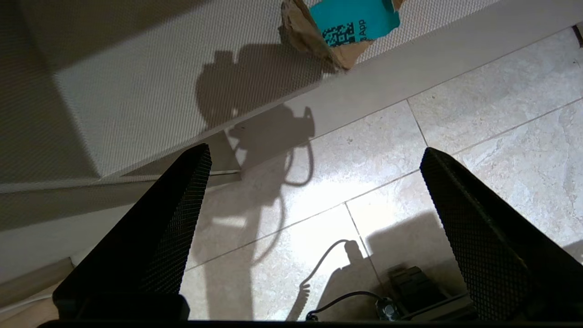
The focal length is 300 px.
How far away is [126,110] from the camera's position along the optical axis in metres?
0.175

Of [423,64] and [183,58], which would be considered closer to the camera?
[183,58]

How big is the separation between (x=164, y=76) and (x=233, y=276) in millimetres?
507

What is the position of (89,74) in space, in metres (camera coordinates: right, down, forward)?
(-0.121, -0.056, 0.174)

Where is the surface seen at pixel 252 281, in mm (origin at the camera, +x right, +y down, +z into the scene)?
(-81, 230, 601)

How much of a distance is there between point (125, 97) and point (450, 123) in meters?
0.617

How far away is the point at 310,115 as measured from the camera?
0.576 meters

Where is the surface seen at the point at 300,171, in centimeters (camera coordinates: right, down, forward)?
(1.7, 0.5, 60.8)

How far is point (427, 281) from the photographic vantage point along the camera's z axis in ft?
1.669

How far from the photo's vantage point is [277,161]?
0.604 m

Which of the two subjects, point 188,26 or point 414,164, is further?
point 414,164

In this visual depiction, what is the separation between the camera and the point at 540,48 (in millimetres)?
595

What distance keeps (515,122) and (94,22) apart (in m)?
0.710

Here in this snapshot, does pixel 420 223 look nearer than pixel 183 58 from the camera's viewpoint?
No

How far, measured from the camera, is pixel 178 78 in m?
0.176

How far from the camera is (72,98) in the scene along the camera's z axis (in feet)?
0.570

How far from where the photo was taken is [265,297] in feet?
1.979

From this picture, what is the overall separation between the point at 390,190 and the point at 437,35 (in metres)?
0.318

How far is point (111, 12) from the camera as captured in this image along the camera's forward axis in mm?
174

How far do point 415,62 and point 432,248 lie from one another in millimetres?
375

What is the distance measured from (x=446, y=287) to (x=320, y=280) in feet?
0.840
